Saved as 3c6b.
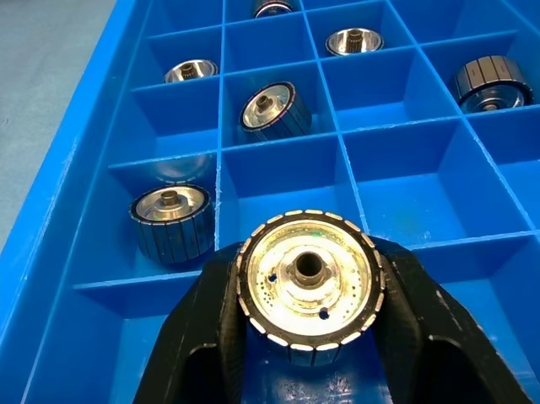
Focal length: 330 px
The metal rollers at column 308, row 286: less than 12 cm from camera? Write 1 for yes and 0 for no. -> 1
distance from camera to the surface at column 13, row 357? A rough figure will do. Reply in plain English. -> The depth of the surface at column 13, row 357 is 8 cm.
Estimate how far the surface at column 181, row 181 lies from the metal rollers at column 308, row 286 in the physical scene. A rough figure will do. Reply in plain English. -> Between the metal rollers at column 308, row 286 and the surface at column 181, row 181, the distance is 8 cm.
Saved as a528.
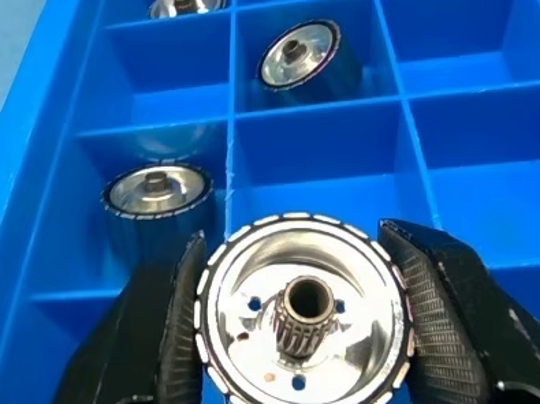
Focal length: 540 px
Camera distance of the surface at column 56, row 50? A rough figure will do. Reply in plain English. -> The surface at column 56, row 50 has a depth from the camera of 15 cm.
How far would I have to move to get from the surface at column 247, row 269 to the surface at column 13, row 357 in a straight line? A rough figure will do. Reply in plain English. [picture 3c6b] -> The distance separating the surface at column 247, row 269 and the surface at column 13, row 357 is roughly 6 cm.
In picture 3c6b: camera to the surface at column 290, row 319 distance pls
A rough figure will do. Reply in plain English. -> The surface at column 290, row 319 appears at a camera distance of 8 cm.
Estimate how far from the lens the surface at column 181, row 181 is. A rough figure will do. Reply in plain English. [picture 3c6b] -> Looking through the camera, the surface at column 181, row 181 is about 14 cm away.
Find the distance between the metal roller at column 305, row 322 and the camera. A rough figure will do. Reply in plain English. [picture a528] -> The distance between the lens and the metal roller at column 305, row 322 is 8 cm.
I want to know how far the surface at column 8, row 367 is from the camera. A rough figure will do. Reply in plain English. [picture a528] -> In camera coordinates, the surface at column 8, row 367 has a depth of 11 cm.
